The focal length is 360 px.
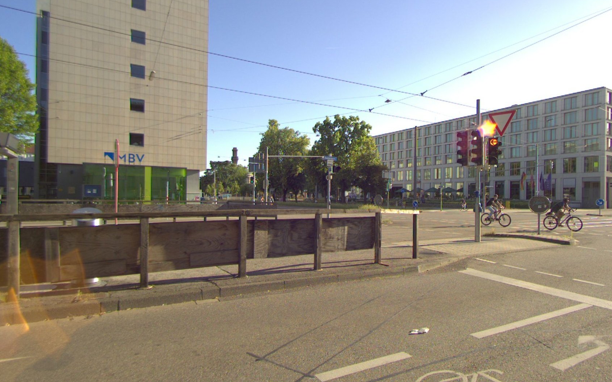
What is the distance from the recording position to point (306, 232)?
21.0 ft

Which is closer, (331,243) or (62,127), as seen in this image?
(331,243)

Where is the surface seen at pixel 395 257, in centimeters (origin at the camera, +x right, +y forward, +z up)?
(192, 763, -137)

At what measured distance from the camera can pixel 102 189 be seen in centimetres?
3104

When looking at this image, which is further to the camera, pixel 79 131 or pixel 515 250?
pixel 79 131

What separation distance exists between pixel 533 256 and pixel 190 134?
3587 centimetres

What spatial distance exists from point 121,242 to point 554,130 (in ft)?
299

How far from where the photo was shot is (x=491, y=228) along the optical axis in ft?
51.5

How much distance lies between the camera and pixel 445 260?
7.92 meters

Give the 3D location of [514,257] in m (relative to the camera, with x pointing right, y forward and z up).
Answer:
(4.94, 8.34, -1.53)

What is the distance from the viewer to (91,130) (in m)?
34.4

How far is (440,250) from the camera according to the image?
360 inches

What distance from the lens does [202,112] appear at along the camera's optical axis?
39407mm

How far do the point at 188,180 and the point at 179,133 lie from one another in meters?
4.84

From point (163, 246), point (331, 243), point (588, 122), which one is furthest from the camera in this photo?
point (588, 122)

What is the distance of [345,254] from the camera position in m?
8.00

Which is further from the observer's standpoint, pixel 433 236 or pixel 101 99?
pixel 101 99

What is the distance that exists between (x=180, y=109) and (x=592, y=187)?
77.3 metres

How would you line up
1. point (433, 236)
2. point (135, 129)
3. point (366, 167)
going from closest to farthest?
point (433, 236) < point (135, 129) < point (366, 167)

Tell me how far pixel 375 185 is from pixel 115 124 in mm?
37846

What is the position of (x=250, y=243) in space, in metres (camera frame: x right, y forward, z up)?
(-0.91, 5.86, -0.82)

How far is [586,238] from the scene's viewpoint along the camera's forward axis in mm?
11983

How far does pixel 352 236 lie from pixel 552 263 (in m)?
4.79
